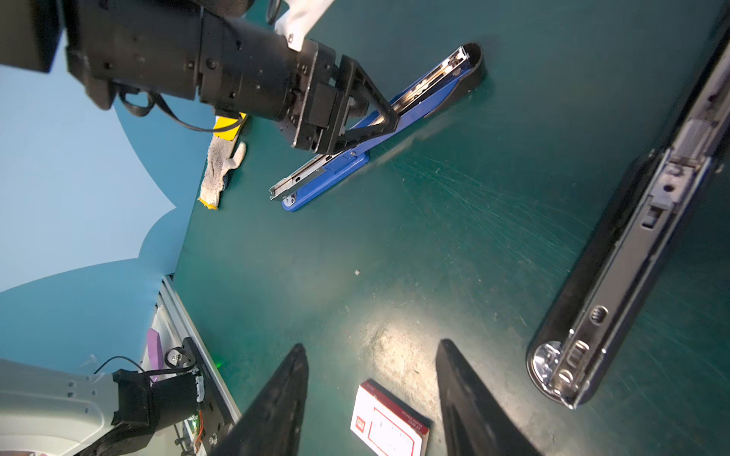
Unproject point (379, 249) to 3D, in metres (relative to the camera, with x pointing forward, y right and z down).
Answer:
(0.265, 0.013, 0.039)

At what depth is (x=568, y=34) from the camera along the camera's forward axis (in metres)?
0.192

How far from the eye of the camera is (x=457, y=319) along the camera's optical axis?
0.688 feet

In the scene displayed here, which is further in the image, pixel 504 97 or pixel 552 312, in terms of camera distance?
pixel 504 97

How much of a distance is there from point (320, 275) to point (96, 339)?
0.646m

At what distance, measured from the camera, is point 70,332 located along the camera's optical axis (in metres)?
0.541

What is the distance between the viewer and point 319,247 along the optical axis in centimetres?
31.9

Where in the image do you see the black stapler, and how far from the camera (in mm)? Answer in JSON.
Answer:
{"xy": [616, 253], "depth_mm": 140}

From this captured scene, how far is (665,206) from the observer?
132mm

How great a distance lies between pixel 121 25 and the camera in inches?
5.18

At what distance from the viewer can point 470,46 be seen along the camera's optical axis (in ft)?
0.713

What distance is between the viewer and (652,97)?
159 millimetres

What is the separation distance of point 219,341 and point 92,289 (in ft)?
1.170

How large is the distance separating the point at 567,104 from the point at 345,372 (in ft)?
0.978

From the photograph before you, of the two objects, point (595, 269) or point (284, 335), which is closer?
point (595, 269)

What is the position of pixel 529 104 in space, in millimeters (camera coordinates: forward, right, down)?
(201, 127, -76)

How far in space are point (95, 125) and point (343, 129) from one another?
1.851 ft

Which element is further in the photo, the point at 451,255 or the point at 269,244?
the point at 269,244
